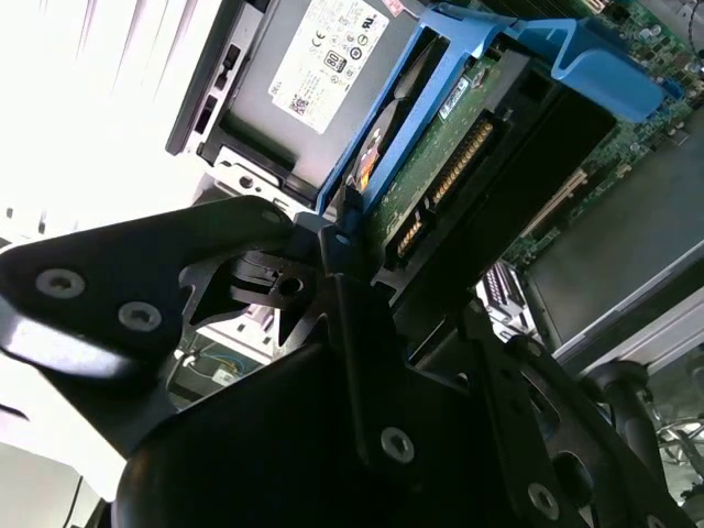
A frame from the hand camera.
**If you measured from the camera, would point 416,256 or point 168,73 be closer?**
point 416,256

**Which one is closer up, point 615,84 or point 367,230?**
point 615,84

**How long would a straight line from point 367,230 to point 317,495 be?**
94 millimeters

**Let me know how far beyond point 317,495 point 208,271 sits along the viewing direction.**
33 millimeters

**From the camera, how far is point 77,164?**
488 millimeters

